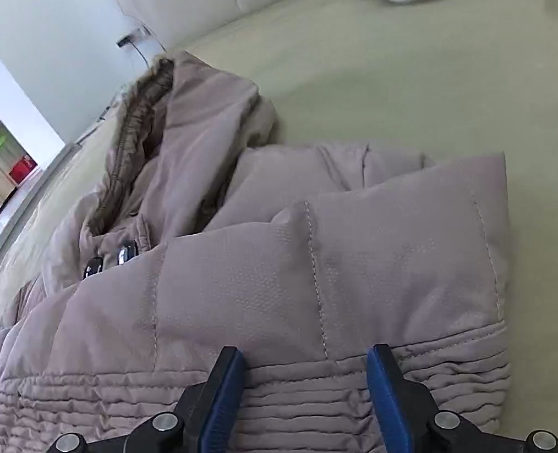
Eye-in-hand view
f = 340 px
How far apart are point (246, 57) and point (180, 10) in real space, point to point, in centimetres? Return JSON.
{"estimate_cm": 106.2}
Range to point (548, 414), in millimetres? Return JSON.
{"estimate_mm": 87}
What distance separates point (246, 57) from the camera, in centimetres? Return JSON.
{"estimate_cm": 67.5}
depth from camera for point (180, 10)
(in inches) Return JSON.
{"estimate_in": 53.8}
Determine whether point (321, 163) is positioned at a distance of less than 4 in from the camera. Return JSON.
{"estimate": false}
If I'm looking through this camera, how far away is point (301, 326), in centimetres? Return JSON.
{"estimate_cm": 12.4}
